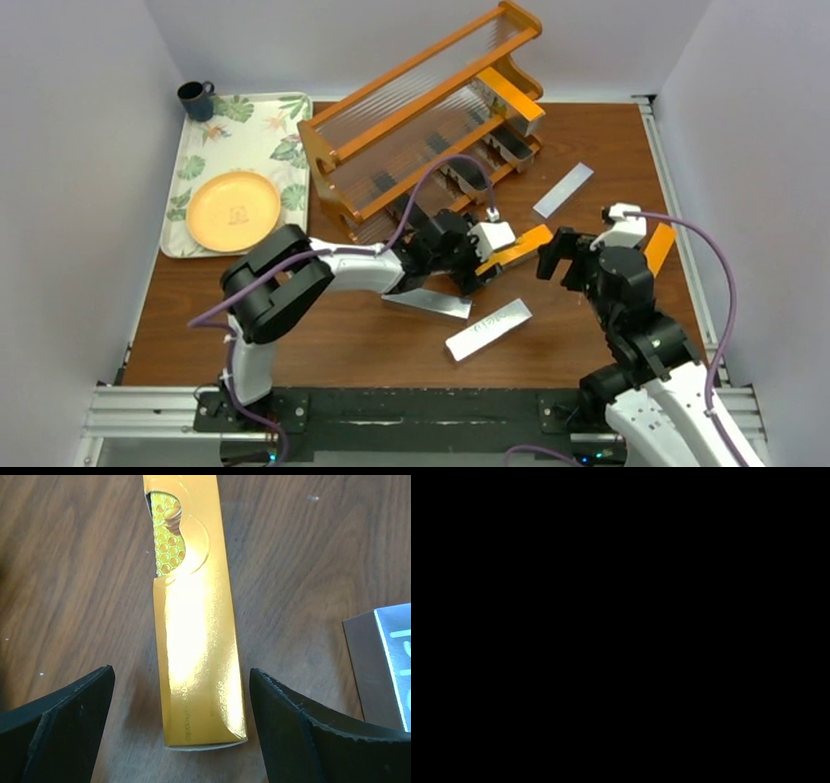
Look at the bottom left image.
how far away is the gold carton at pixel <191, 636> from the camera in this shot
I'd say 12.8 centimetres.
